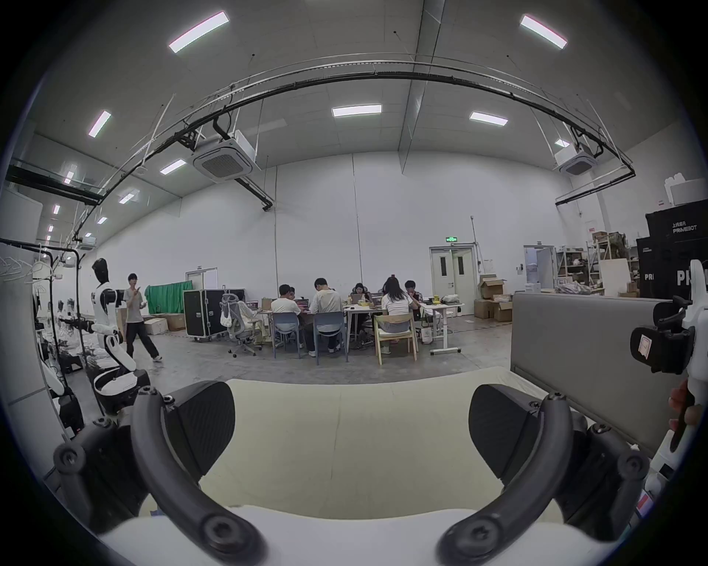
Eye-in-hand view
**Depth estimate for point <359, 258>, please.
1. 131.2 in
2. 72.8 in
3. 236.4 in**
3

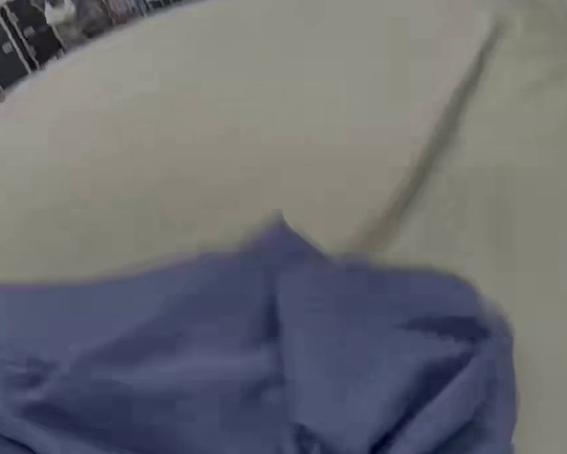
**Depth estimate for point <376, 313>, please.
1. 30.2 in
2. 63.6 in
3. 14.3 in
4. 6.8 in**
4

